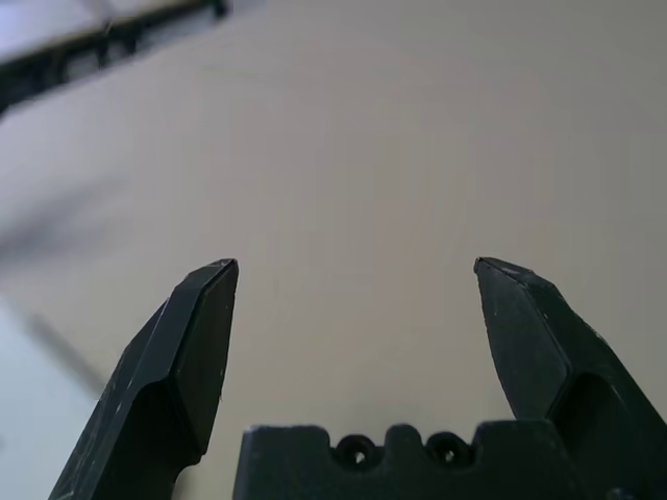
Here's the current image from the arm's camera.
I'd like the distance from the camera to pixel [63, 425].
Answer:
22 centimeters.
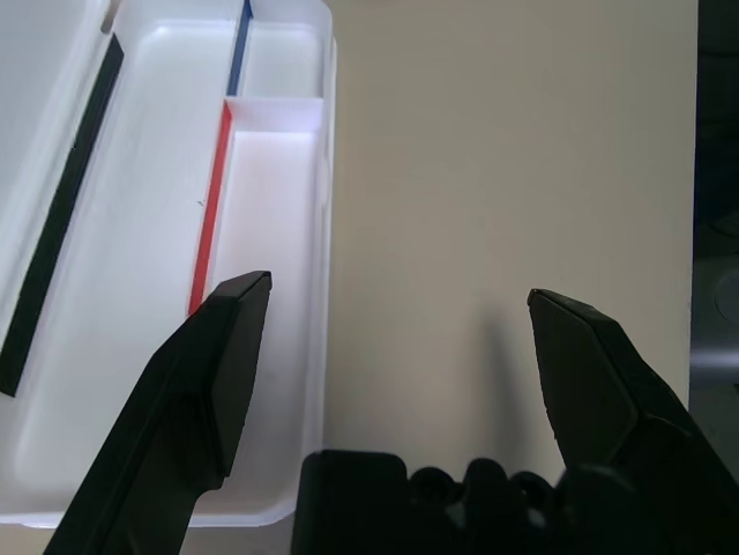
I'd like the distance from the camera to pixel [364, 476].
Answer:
6 centimeters.
